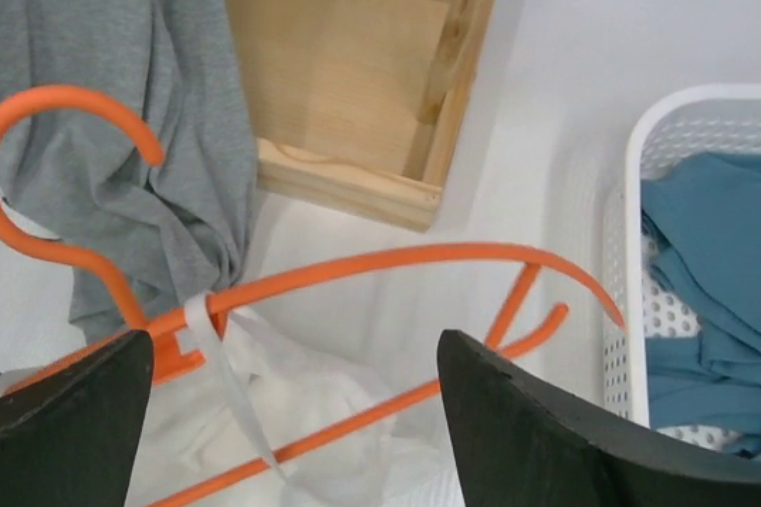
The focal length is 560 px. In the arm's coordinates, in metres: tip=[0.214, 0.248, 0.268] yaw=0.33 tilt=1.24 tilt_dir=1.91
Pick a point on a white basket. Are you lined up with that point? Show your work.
White basket: pixel (703, 118)
Spot straight below the gripper: (310, 422)
Gap right in the image ≈ 0.278 m
Gap up in the image ≈ 0.201 m
Image right, in the arm's axes = (cos(yaw), sin(yaw)) = (cos(0.33), sin(0.33)) = (0.946, 0.324)
Image up, in the arm's axes = (-sin(yaw), cos(yaw)) = (-0.324, 0.946)
Move = gap right × image right + gap up × image up = 0.278 × (0.946, 0.324) + 0.201 × (-0.324, 0.946) = (0.198, 0.280) m
New position = tip + move = (0.214, 0.248) + (0.198, 0.280) = (0.412, 0.528) m
Length of the move = √(0.198² + 0.280²) = 0.343 m
Lined up (within 0.02 m)? 0.343 ≥ 0.02, so no
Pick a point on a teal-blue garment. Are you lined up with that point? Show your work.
Teal-blue garment: pixel (700, 210)
Spot straight below the gripper: (310, 422)
Gap right in the image ≈ 0.285 m
Gap up in the image ≈ 0.147 m
Image right, in the arm's axes = (cos(yaw), sin(yaw)) = (cos(0.33), sin(0.33)) = (0.946, 0.324)
Image up, in the arm's axes = (-sin(yaw), cos(yaw)) = (-0.324, 0.946)
Move = gap right × image right + gap up × image up = 0.285 × (0.946, 0.324) + 0.147 × (-0.324, 0.946) = (0.222, 0.231) m
New position = tip + move = (0.214, 0.248) + (0.222, 0.231) = (0.436, 0.479) m
Length of the move = √(0.222² + 0.231²) = 0.320 m
Lined up (within 0.02 m)? 0.320 ≥ 0.02, so no
